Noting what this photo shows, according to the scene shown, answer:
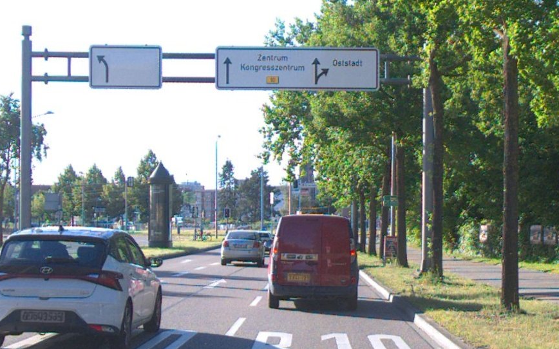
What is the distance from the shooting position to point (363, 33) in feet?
119

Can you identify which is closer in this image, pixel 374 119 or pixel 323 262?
pixel 323 262

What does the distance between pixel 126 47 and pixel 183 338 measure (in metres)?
19.6

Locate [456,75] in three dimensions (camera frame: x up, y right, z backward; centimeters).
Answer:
(259, 487, -2850)

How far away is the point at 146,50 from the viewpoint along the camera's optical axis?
32237mm

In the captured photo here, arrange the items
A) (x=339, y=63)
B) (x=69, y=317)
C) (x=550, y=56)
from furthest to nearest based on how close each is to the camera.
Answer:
(x=339, y=63) > (x=550, y=56) > (x=69, y=317)

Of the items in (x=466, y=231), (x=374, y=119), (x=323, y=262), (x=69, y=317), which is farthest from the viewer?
(x=466, y=231)

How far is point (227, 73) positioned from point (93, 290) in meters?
21.1

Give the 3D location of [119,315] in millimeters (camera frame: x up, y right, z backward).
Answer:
(-1532, -1821, -11922)

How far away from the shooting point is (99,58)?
106ft

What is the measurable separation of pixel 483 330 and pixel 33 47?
22343mm

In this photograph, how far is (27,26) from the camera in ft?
106

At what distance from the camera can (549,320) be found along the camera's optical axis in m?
15.3

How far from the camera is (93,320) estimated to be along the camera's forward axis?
11.4m

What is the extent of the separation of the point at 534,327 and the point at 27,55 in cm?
2204

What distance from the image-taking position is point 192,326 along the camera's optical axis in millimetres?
15444

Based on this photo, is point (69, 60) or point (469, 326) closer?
point (469, 326)

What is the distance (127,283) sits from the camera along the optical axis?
12316 millimetres

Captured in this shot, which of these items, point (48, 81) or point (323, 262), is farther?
point (48, 81)

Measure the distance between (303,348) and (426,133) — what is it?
65.1ft

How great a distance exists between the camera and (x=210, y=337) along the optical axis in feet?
46.3

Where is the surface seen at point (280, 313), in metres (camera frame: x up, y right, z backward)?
(-2.34, 0.01, -18.20)

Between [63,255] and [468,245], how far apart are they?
46029 mm
